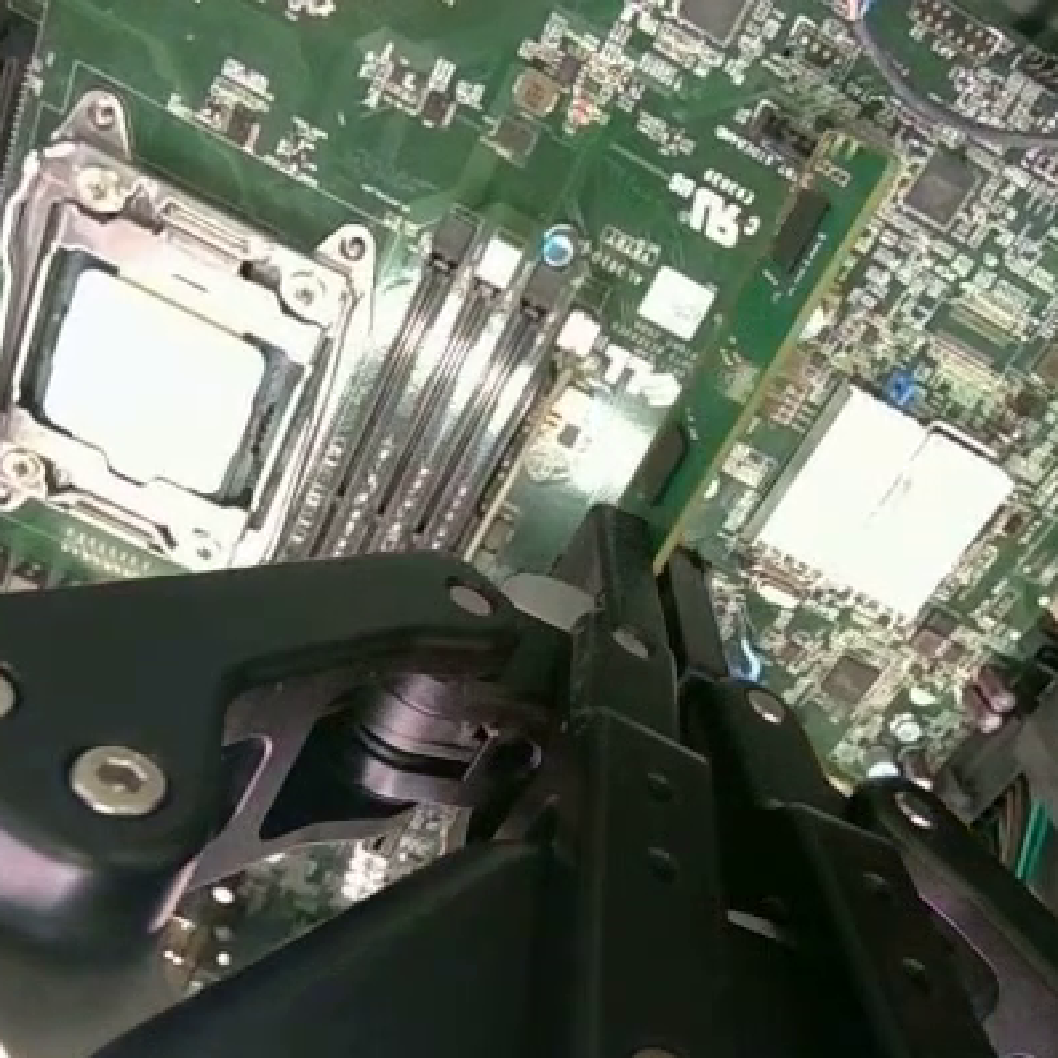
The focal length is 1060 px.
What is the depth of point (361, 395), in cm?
23.9
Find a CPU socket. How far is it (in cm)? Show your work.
Position in the image: (174, 347)
Edge pixels: (4, 283), (338, 401)
Size in pixels = sqrt((338 - 4)^2 + (401 - 283)^2) = 354 px
True size: about 7.7 cm
Depth = focal length * true size / size in pixels = 1060 * 7.7 / 354 = 23.1 cm
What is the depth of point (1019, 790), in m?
0.256
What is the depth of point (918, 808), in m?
0.122
